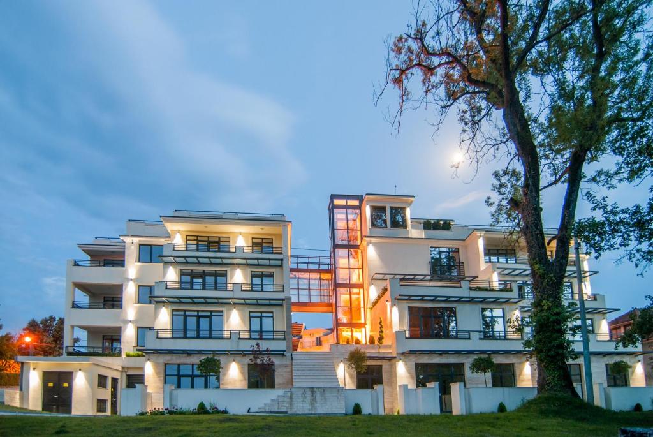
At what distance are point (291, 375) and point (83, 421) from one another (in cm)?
1920

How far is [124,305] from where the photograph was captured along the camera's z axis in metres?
39.2

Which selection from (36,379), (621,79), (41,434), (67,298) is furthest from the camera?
(67,298)

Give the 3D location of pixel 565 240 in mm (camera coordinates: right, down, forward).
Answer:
(7725, 701, 20188)

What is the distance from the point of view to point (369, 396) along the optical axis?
2764 cm

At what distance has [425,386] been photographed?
113 feet

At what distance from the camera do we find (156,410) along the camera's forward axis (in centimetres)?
2434

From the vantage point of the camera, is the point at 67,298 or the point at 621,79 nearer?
the point at 621,79

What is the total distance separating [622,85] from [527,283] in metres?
22.4

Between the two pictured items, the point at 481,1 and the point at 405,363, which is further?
the point at 405,363

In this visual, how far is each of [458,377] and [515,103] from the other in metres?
19.1

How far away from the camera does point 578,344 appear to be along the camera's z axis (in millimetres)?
36344

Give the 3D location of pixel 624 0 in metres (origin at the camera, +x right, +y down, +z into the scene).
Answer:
(9.08, -6.64, 19.00)

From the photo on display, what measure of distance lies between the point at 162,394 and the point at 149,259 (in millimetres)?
10054

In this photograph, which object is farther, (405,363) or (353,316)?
(353,316)

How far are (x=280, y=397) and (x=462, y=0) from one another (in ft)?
61.5

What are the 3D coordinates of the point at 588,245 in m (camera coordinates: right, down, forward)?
(8.44, 0.88, 20.08)

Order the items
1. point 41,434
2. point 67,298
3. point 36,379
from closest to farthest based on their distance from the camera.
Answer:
point 41,434 < point 36,379 < point 67,298

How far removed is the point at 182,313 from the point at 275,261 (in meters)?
6.63

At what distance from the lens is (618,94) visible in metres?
19.1

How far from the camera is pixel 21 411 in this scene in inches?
1006

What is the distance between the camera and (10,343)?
41.6 metres

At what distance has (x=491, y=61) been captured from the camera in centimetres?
2067
